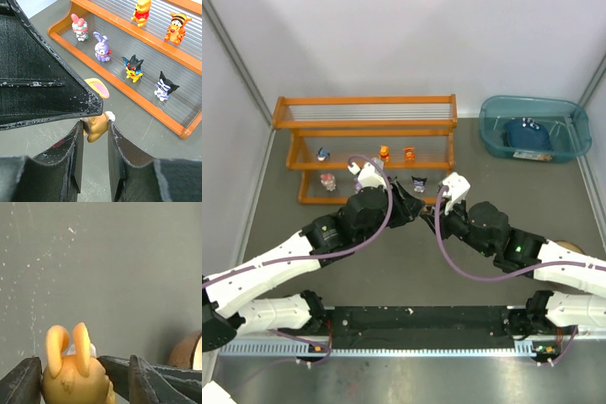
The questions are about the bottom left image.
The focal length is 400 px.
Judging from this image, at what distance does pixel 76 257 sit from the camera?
486 millimetres

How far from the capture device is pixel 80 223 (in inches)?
19.62

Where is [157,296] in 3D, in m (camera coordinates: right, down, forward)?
(0.081, -0.009, 0.589)

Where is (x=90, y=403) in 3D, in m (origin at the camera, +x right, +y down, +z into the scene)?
(-0.004, 0.035, 0.139)

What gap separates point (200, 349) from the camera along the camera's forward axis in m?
0.54

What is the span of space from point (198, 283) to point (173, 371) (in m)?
0.53

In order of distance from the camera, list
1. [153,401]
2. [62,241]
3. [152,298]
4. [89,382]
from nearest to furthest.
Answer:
[153,401] → [89,382] → [62,241] → [152,298]

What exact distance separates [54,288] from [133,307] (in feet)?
0.44

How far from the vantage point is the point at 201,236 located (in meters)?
0.70

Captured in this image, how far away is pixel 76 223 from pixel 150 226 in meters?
0.15

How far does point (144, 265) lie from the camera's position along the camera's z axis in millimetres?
576

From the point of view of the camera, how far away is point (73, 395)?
0.445 ft

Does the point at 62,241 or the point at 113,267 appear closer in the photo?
the point at 62,241

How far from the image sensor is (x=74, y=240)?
0.49 m

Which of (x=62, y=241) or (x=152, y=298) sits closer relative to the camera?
(x=62, y=241)

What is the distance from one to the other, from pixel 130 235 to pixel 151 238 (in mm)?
45

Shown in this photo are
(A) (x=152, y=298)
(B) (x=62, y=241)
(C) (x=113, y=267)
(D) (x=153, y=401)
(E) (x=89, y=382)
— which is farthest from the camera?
(A) (x=152, y=298)

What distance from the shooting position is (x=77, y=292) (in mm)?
479

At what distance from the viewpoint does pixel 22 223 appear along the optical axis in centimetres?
43.7

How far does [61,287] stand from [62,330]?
0.32m

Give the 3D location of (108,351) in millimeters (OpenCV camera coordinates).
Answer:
(9, 61, 504)

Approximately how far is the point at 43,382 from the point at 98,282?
37.2 centimetres
